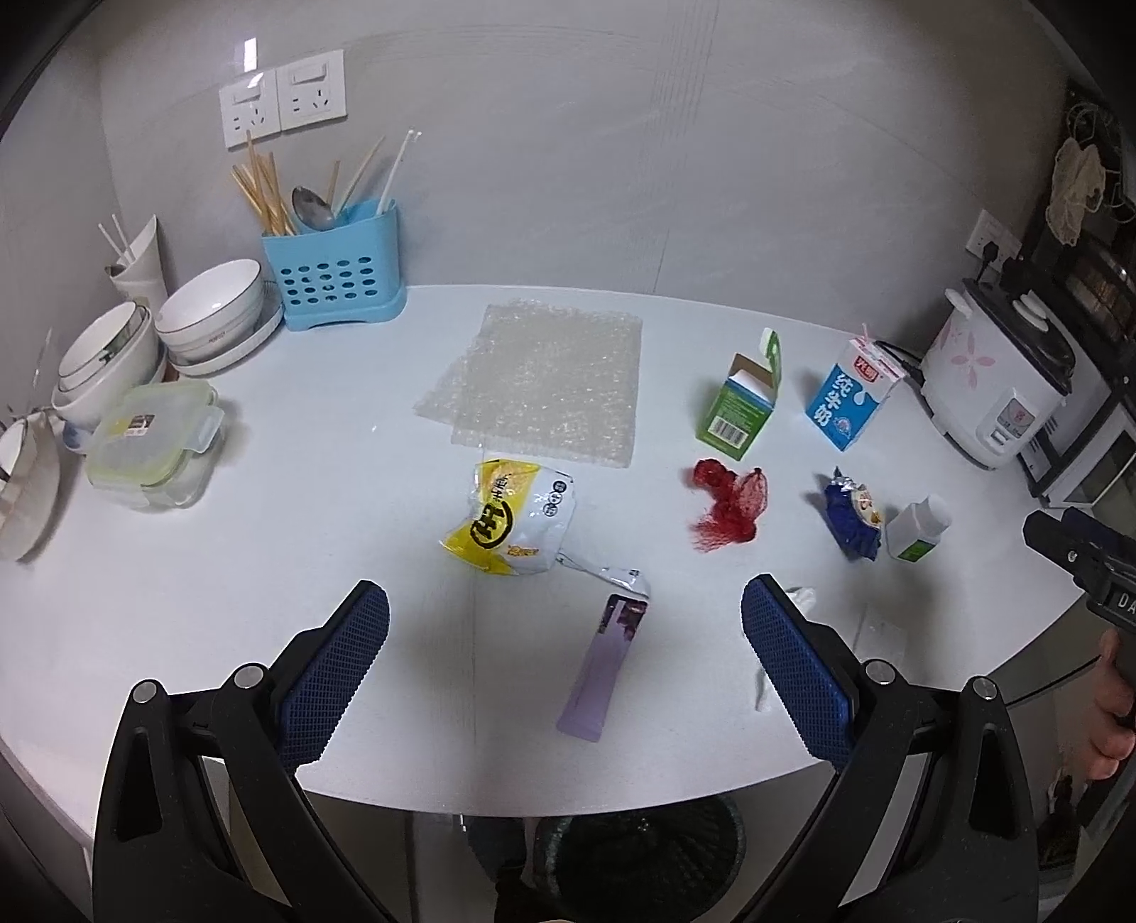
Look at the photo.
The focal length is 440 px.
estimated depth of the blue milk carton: 361 mm
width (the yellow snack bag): 70 mm
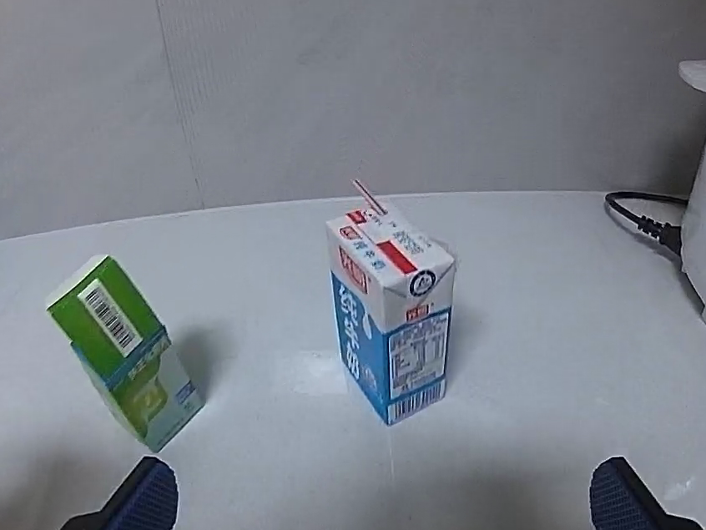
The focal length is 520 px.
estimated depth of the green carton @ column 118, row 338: 242 mm
